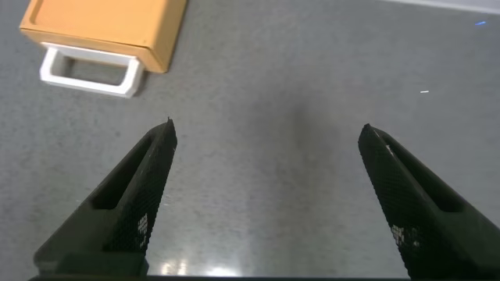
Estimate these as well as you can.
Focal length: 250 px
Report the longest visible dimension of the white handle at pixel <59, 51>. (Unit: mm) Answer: I'd guess 150 millimetres.
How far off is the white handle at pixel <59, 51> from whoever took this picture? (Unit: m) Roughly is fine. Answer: Somewhere near 0.39 metres.
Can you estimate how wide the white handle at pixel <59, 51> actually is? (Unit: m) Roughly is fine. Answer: roughly 0.06 metres
